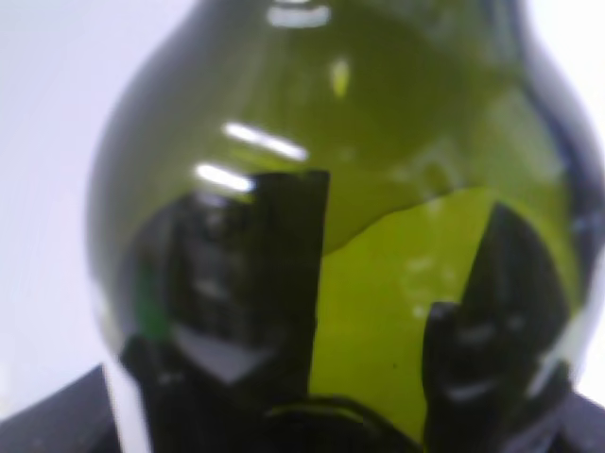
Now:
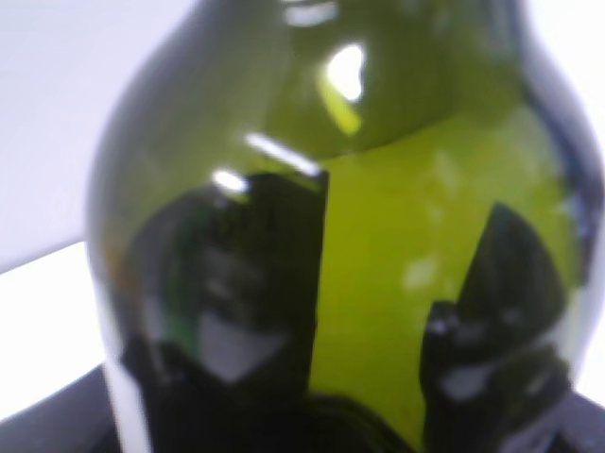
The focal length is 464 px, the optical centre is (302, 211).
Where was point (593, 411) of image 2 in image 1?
on the gripper
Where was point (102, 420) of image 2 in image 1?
on the gripper
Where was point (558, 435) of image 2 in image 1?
on the gripper
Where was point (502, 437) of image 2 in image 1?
on the gripper
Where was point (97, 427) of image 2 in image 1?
on the gripper
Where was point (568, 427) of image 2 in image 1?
on the gripper
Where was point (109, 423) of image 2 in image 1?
on the gripper
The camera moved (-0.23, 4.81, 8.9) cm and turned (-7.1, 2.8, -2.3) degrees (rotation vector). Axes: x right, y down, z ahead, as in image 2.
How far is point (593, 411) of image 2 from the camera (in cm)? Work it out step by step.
Match in image 1: it moves with the camera, so can't triangulate
Depth ≈ 7.1 cm
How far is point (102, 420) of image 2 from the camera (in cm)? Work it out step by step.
Match in image 1: it moves with the camera, so can't triangulate
Depth ≈ 6.9 cm
